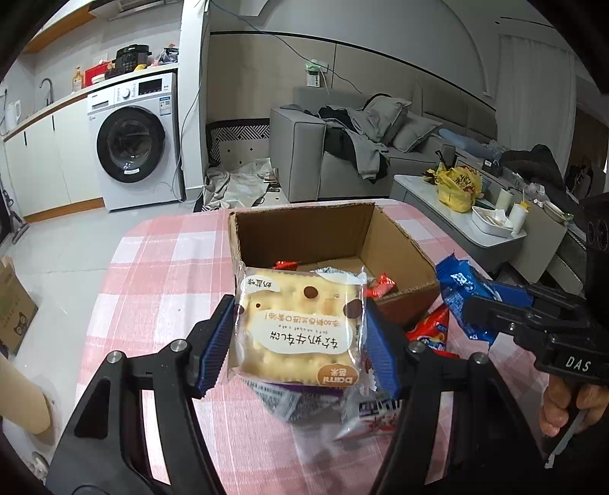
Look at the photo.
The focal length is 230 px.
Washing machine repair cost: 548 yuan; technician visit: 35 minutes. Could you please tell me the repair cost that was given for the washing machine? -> The repair cost given is 548 yuan.
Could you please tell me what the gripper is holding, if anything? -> A yellow snack packet.
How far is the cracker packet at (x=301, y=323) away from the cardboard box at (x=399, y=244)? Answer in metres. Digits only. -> 0.32
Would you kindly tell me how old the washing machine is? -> I can't tell from the photo.
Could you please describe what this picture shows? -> A gripper holds a packaged snack above a table with a pink checked cloth and an open cardboard box, in a room with a washing machine and a grey sofa.
